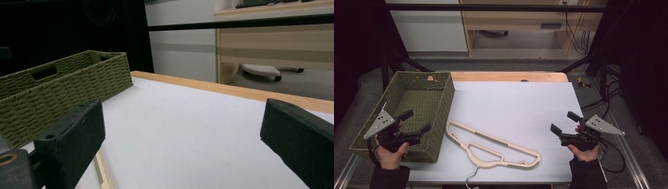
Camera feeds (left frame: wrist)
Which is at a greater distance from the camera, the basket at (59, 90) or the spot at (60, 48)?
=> the spot at (60, 48)
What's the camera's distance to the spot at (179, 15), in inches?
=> 60.1in
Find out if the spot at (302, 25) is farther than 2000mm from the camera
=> no
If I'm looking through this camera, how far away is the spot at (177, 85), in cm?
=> 57.3cm
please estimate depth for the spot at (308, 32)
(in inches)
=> 42.8in
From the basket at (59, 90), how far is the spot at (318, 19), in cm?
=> 108.6cm
